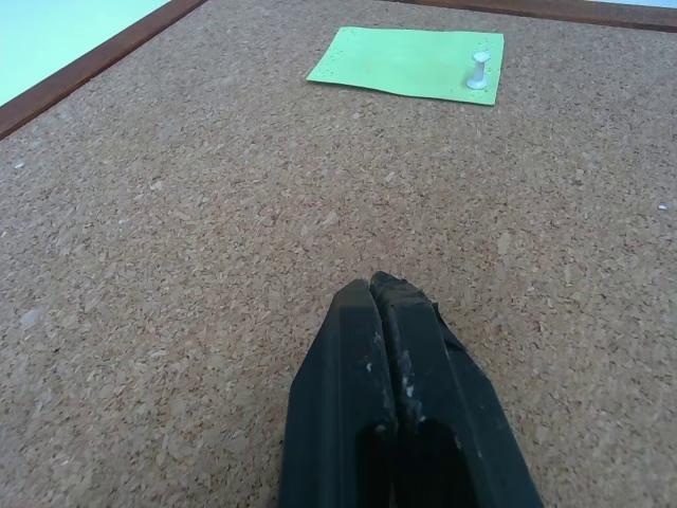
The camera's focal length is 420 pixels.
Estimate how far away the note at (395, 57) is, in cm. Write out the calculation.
Real span ≈ 7.6 cm
Opposite edges: (326, 50), (500, 70)
Apparent span = √((500 - 326)² + (70 - 50)²) = 175 px
Depth = focal length × real span / apparent span = 420 × 7.6 / 175 = 18.2 cm
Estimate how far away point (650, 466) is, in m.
0.079
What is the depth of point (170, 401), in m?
0.093
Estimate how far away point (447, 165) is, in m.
0.134
